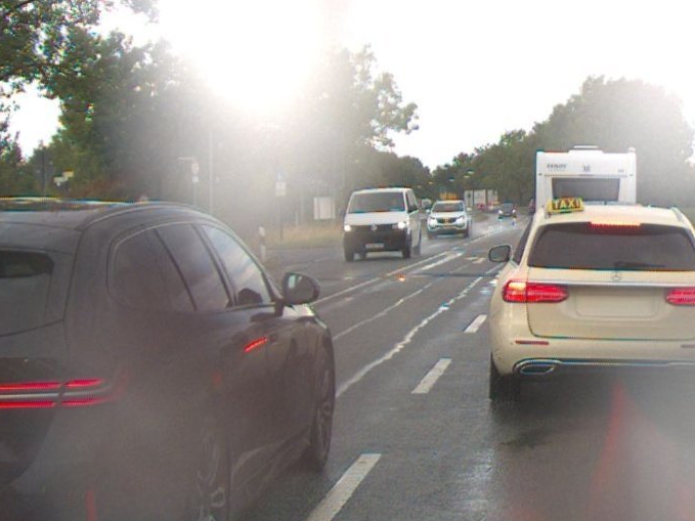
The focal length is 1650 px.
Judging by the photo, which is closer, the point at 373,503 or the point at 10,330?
the point at 10,330

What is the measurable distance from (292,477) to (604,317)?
3.60m

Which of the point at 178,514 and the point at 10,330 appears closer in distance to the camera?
the point at 10,330

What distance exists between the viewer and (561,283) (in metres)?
11.6

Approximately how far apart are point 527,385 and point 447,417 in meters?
0.62

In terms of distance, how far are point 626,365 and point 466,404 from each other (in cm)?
145

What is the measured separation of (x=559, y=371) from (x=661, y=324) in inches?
30.7

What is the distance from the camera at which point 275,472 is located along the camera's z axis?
312 inches

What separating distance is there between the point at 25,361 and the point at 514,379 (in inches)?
282

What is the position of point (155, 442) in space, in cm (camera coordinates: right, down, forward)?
(-56, 51, 508)

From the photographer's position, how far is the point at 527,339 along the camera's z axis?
1166 cm

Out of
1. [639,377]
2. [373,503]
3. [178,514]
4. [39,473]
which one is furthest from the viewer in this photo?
[639,377]

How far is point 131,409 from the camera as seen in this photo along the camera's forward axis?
5.23 m

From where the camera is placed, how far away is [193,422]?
517 cm

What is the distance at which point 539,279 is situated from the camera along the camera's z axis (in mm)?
11650

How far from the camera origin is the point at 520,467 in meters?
9.65

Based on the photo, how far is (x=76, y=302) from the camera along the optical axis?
5134 mm

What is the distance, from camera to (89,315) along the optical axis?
5183 millimetres

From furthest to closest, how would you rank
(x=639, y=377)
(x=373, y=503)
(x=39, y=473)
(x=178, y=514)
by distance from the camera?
(x=639, y=377) → (x=373, y=503) → (x=178, y=514) → (x=39, y=473)

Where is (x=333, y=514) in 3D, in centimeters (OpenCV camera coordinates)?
(-6, 119, 828)

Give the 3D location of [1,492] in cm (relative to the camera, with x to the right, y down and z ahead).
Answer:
(-99, 64, 502)

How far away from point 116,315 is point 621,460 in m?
5.21

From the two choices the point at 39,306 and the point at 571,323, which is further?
the point at 571,323
